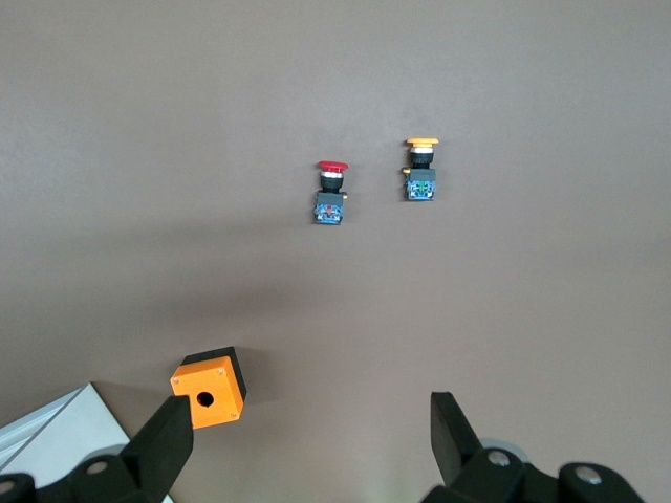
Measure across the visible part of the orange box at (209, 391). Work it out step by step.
True size ≈ 9.5 cm
Edge pixels: (201, 353), (216, 424)
Apparent size = √((216 − 201)² + (424 − 353)²) = 73 px
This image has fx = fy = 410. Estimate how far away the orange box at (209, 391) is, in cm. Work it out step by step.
Distance from the camera = focal length × true size ÷ apparent size = 410 × 9.5 ÷ 73 = 53.4 cm
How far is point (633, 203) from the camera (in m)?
0.550
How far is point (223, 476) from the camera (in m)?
0.613
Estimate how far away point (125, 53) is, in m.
0.483
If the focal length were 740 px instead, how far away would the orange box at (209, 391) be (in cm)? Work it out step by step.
Distance from the camera = focal length × true size ÷ apparent size = 740 × 9.5 ÷ 73 = 96.3 cm
